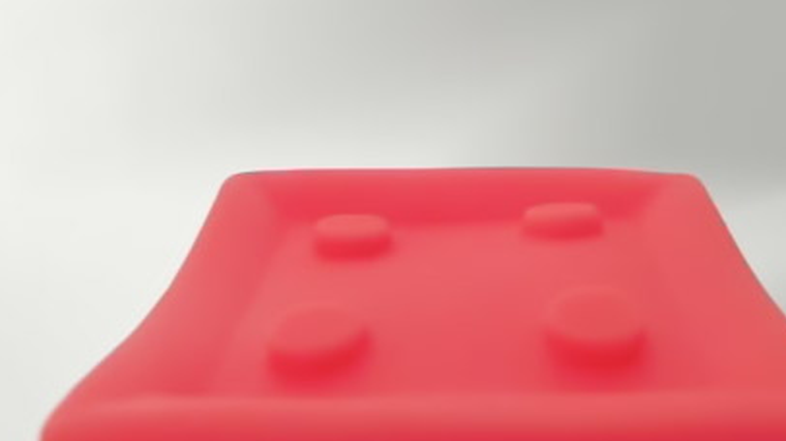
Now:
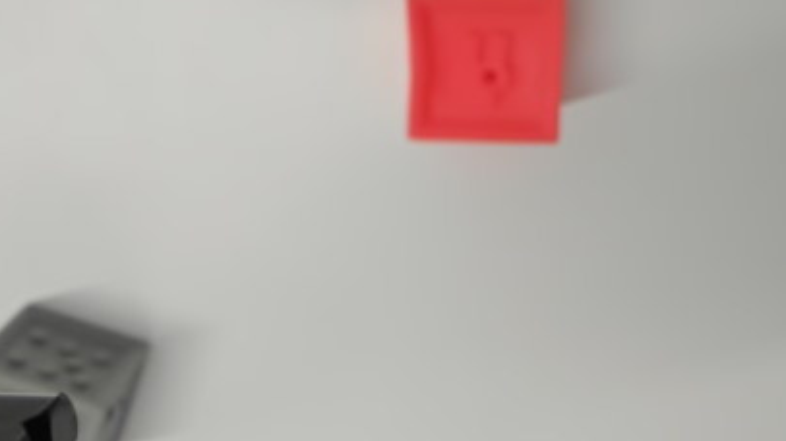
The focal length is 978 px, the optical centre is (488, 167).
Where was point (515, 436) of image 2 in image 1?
out of view
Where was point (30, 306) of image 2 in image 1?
out of view
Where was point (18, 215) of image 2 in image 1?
out of view
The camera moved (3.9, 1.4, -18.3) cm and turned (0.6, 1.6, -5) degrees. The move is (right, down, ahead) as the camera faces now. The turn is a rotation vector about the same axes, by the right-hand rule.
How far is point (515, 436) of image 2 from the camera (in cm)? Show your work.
Match in image 1: out of view, so can't triangulate
Depth ~ 43.3 cm
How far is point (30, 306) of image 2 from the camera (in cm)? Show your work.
Match in image 1: out of view, so can't triangulate
Depth ~ 41.5 cm
